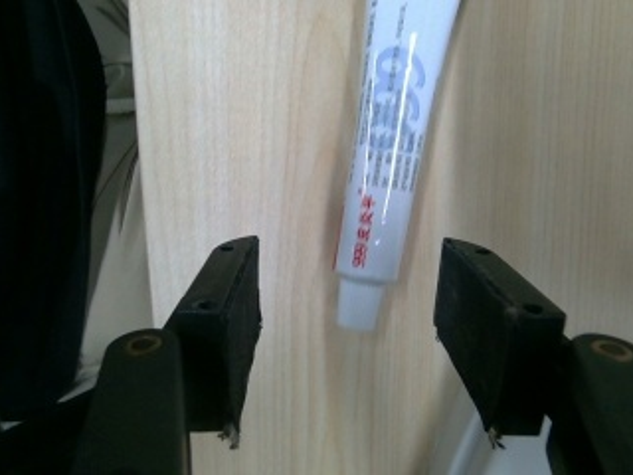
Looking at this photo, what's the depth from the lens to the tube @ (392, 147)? 134 mm.
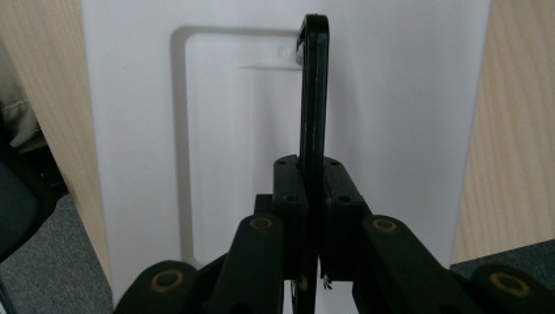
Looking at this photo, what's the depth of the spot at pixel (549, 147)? 224 mm.
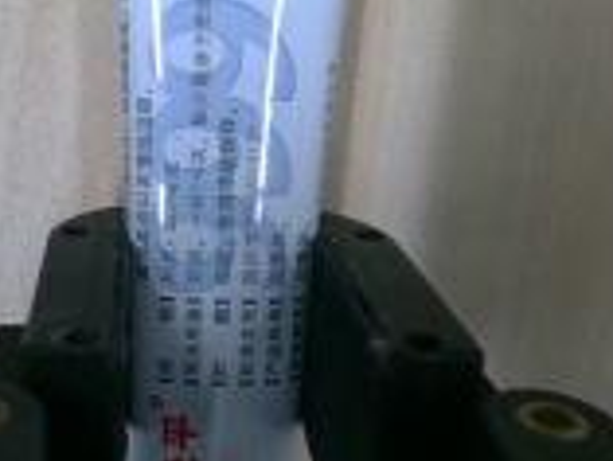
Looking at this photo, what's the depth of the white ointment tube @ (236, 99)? 83 mm.
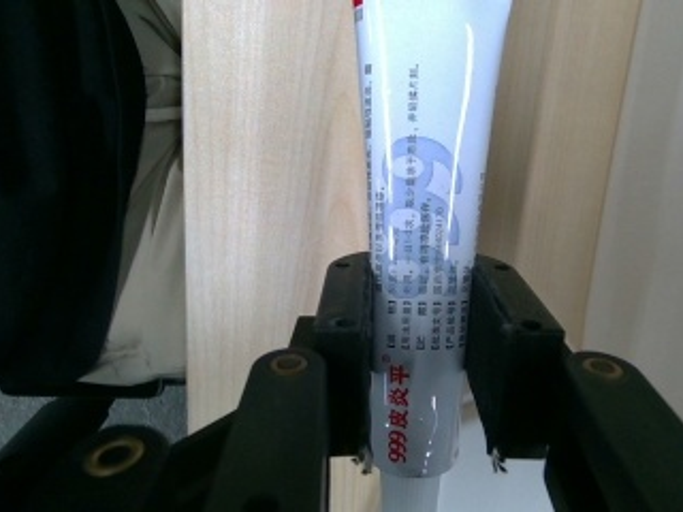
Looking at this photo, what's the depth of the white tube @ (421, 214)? 86 mm.
